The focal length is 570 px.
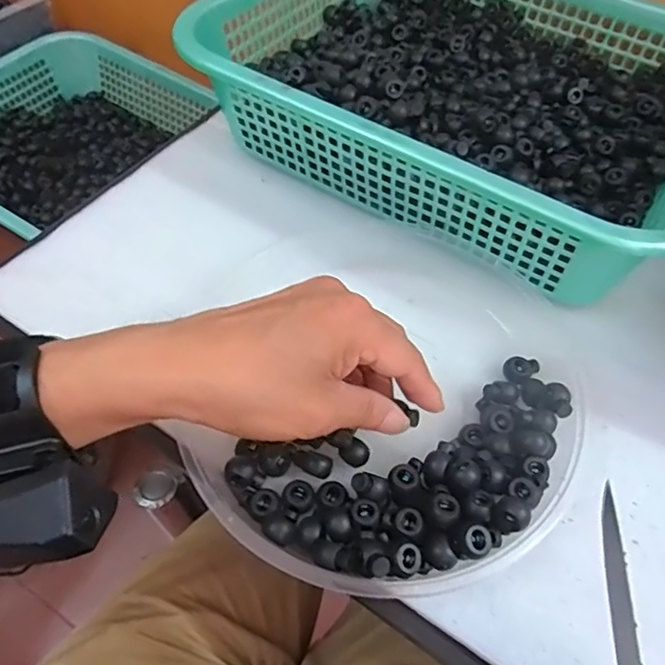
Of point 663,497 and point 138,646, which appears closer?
point 663,497

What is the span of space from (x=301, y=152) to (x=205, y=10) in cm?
12.8

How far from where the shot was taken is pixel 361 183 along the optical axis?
1.359ft

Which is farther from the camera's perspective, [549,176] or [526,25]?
[526,25]

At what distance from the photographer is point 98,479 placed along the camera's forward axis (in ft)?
3.40

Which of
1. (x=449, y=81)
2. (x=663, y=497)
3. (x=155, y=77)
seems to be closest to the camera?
(x=663, y=497)

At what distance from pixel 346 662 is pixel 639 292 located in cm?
36.9

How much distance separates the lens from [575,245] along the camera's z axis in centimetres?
33.6

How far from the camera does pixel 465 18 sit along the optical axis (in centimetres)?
52.3

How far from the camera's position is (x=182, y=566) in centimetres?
48.8

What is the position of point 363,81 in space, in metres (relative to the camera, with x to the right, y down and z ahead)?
(0.025, -0.194, 0.439)

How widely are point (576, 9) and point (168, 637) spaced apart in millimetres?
608

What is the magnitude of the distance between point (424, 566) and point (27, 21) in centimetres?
85.8

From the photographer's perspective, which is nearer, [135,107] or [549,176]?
[549,176]

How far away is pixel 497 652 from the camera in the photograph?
0.28 meters

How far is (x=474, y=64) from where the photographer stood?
0.50 metres

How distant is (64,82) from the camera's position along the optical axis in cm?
81.2

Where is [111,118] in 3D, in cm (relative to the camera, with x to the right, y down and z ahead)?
(-30.4, -29.7, 80.3)

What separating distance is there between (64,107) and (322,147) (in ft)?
1.85

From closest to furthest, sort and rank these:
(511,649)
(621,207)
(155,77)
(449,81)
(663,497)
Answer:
(511,649)
(663,497)
(621,207)
(449,81)
(155,77)

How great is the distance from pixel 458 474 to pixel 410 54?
0.38 metres

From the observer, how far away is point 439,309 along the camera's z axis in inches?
15.65

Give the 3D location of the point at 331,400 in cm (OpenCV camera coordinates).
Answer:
(0.0, 3.1, 26.7)
